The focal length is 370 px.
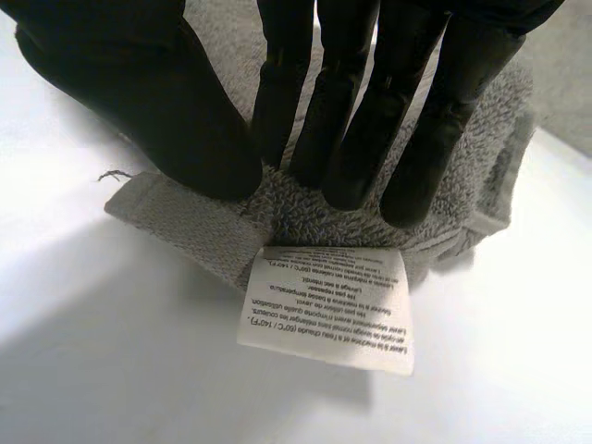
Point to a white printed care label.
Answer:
(326, 305)

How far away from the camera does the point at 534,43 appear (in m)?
0.581

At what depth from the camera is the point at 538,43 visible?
579 mm

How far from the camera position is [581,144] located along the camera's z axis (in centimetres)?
60.1

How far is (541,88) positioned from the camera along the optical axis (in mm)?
600
